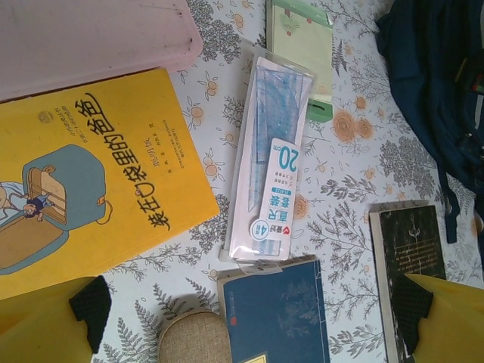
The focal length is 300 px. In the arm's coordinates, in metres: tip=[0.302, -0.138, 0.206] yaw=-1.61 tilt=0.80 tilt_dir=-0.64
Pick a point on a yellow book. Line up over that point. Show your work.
Yellow book: pixel (98, 174)
Where the gripper would land: (138, 257)
Gap right in the picture ≈ -0.038 m
Gap up in the picture ≈ 0.068 m
Picture right, in the arm's axes = (cos(yaw), sin(yaw)) = (cos(-1.61), sin(-1.61)) = (-0.039, -0.999)
Picture up, in the arm's axes = (-sin(yaw), cos(yaw)) = (0.999, -0.039)
Move = gap right · picture right + gap up · picture up = -0.038 · (-0.039, -0.999) + 0.068 · (0.999, -0.039) = (0.069, 0.035) m
Target = tip + move = (0.302, -0.138) + (0.069, 0.035) = (0.371, -0.103) m
Length of the move = √(0.069² + 0.035²) = 0.077 m
Lined up before moving (within 0.02 m)? 0.077 ≥ 0.02, so no
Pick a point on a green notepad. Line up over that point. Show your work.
Green notepad: pixel (301, 38)
Where the gripper would land: (138, 257)
Gap right in the picture ≈ 0.173 m
Gap up in the picture ≈ 0.257 m
Picture right, in the arm's axes = (cos(yaw), sin(yaw)) = (cos(-1.61), sin(-1.61)) = (-0.039, -0.999)
Picture up, in the arm's axes = (-sin(yaw), cos(yaw)) = (0.999, -0.039)
Move = gap right · picture right + gap up · picture up = 0.173 · (-0.039, -0.999) + 0.257 · (0.999, -0.039) = (0.250, -0.183) m
Target = tip + move = (0.302, -0.138) + (0.250, -0.183) = (0.552, -0.321) m
Length of the move = √(0.250² + (-0.183)²) = 0.310 m
Lined up before moving (within 0.02 m)? 0.310 ≥ 0.02, so no
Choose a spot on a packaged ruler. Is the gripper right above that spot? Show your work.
Packaged ruler: pixel (272, 166)
Where the gripper would land: (138, 257)
Gap right in the picture ≈ 0.130 m
Gap up in the picture ≈ 0.091 m
Picture right, in the arm's axes = (cos(yaw), sin(yaw)) = (cos(-1.61), sin(-1.61)) = (-0.039, -0.999)
Picture up, in the arm's axes = (-sin(yaw), cos(yaw)) = (0.999, -0.039)
Move = gap right · picture right + gap up · picture up = 0.130 · (-0.039, -0.999) + 0.091 · (0.999, -0.039) = (0.086, -0.133) m
Target = tip + move = (0.302, -0.138) + (0.086, -0.133) = (0.388, -0.271) m
Length of the move = √(0.086² + (-0.133)²) = 0.158 m
Lined up (within 0.02 m)? 0.158 ≥ 0.02, so no
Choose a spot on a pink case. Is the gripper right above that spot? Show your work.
Pink case: pixel (91, 38)
Where the gripper would land: (138, 257)
Gap right in the picture ≈ -0.052 m
Gap up in the picture ≈ 0.174 m
Picture right, in the arm's axes = (cos(yaw), sin(yaw)) = (cos(-1.61), sin(-1.61)) = (-0.039, -0.999)
Picture up, in the arm's axes = (-sin(yaw), cos(yaw)) = (0.999, -0.039)
Move = gap right · picture right + gap up · picture up = -0.052 · (-0.039, -0.999) + 0.174 · (0.999, -0.039) = (0.176, 0.045) m
Target = tip + move = (0.302, -0.138) + (0.176, 0.045) = (0.478, -0.093) m
Length of the move = √(0.176² + 0.045²) = 0.182 m
Lined up (within 0.02 m)? 0.182 ≥ 0.02, so no
